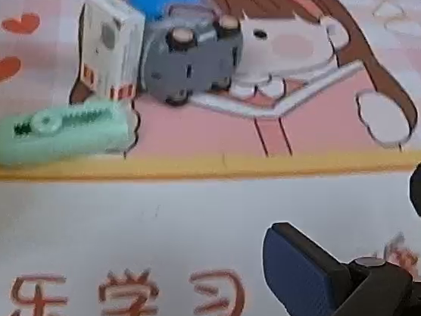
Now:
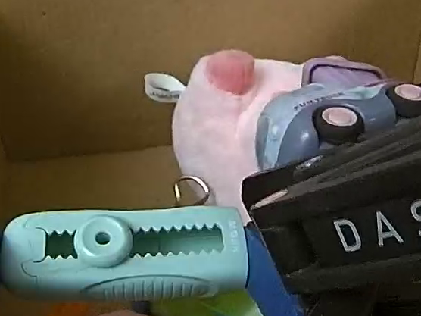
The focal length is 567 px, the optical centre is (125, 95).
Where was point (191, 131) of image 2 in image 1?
out of view
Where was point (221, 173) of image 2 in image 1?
out of view
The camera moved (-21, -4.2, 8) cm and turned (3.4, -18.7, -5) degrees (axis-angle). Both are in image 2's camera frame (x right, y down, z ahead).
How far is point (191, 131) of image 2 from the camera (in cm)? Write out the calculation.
Match in image 1: out of view, so can't triangulate
Depth by eye ≈ 23.4 cm
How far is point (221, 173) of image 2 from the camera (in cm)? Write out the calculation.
Match in image 1: out of view, so can't triangulate
Depth by eye ≈ 22.4 cm
